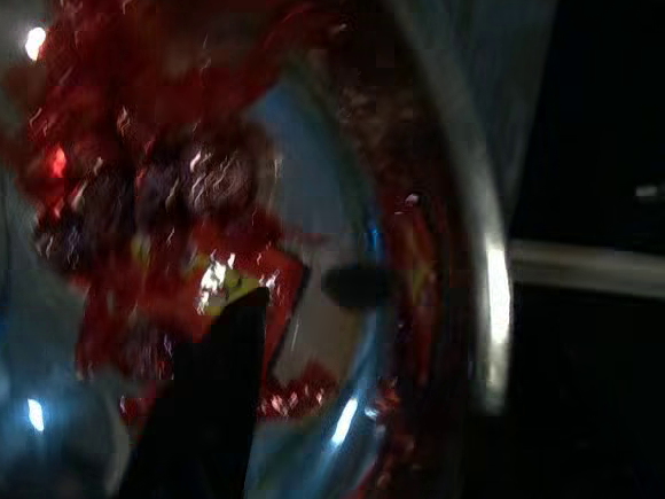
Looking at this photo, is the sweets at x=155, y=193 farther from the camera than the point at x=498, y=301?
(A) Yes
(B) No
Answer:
A
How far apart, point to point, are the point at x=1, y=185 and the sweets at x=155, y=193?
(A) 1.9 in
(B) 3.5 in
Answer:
A
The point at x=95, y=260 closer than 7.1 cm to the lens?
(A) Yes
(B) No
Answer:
B
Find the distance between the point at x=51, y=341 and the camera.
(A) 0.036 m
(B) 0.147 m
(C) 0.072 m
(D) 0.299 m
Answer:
B
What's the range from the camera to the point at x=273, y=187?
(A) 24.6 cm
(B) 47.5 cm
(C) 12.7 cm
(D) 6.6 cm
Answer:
C
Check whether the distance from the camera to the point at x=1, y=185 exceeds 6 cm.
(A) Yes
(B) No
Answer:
A
